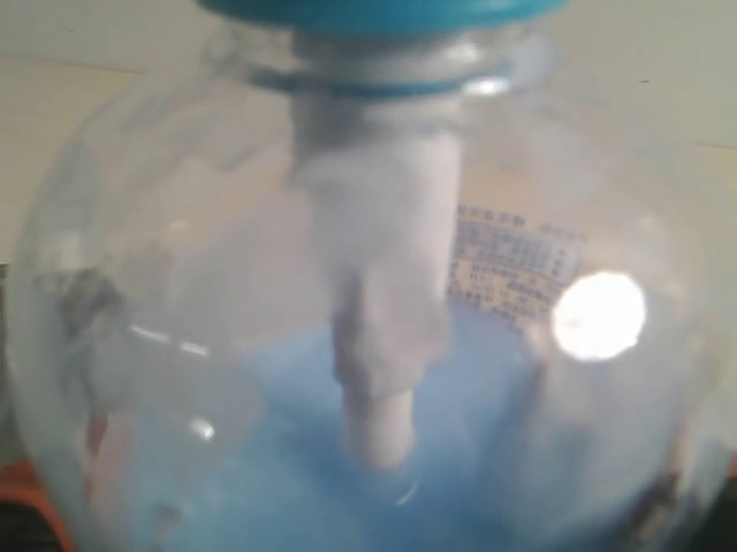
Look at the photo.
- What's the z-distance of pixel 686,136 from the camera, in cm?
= 43.7
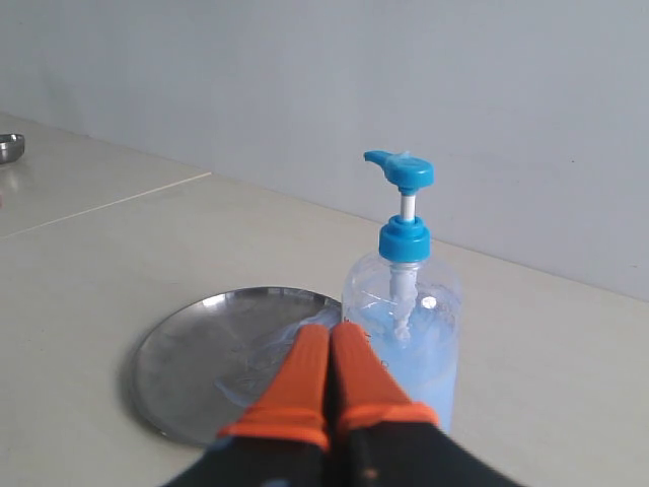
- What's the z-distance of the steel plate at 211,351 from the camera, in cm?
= 56.4
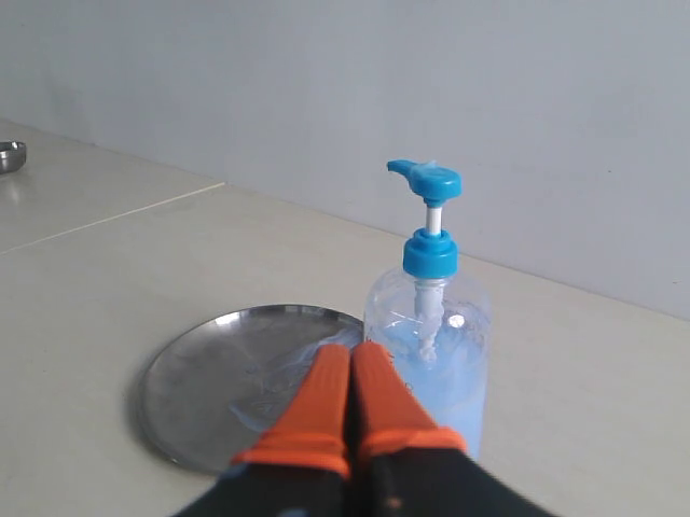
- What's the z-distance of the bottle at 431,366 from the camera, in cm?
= 34.1
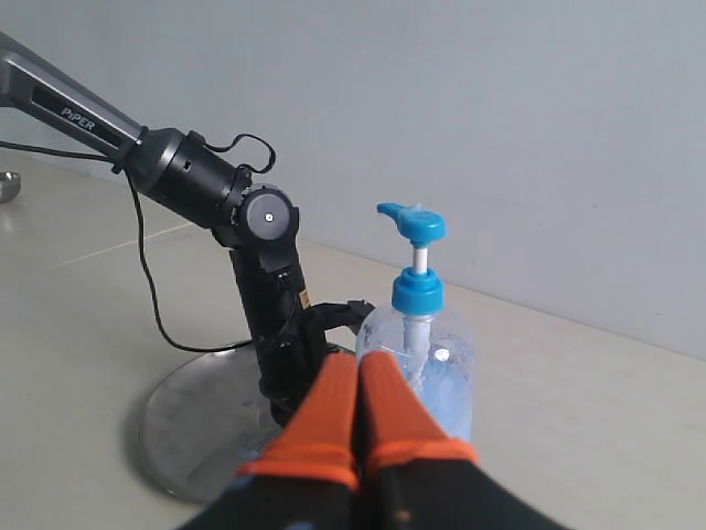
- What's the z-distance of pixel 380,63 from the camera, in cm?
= 79.1
